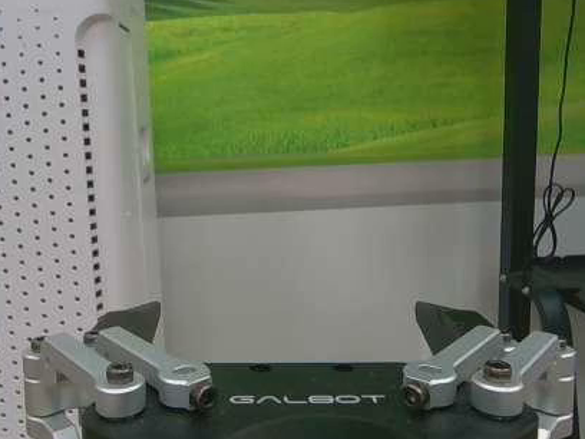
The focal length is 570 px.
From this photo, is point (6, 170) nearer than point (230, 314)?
Yes

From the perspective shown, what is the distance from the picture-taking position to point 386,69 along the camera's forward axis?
1061mm

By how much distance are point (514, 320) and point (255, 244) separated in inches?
19.08

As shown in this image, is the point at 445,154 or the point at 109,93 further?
the point at 445,154

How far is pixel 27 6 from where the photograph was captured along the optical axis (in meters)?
0.498

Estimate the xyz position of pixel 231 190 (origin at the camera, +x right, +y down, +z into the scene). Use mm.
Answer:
(-117, -57, 1080)

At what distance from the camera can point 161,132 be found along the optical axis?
103.6cm

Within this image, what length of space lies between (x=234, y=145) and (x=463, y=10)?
49.8 centimetres

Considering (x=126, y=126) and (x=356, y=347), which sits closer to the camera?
(x=126, y=126)

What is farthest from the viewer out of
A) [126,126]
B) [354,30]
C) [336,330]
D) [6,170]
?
[336,330]

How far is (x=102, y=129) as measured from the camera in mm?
541

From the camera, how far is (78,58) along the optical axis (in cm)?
51.6

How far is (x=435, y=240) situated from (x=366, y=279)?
15.6 centimetres

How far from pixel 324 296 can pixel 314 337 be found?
0.089 m

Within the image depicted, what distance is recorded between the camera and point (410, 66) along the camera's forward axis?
1.064 meters

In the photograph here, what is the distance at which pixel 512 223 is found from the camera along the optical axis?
0.999 metres

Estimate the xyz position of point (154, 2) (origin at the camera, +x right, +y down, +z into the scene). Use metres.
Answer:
(-0.251, -0.395, 0.994)

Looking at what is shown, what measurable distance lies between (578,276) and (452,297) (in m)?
0.242

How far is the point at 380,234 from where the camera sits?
3.693ft

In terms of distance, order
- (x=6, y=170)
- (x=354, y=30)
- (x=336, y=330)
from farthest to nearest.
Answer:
(x=336, y=330), (x=354, y=30), (x=6, y=170)

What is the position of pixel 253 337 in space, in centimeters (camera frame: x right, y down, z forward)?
(-8.0, 23.6, 114.7)

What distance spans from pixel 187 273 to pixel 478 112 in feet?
2.105

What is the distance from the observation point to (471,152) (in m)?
1.108
